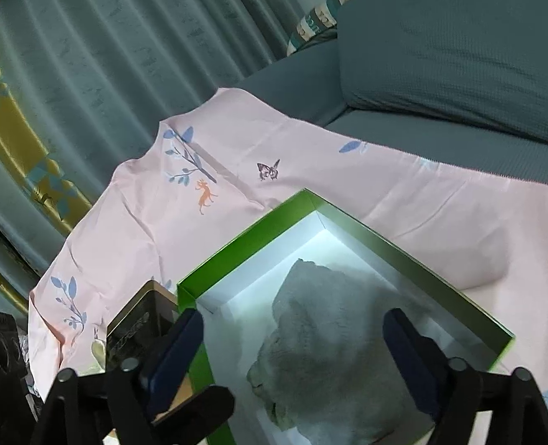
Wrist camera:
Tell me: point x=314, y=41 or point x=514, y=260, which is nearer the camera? Point x=514, y=260.
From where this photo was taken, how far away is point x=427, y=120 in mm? About 456 millimetres.
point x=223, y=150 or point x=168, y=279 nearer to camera Point x=168, y=279.
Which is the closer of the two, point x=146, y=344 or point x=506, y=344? Point x=506, y=344.
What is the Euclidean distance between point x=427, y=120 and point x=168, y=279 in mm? About 633 millimetres.
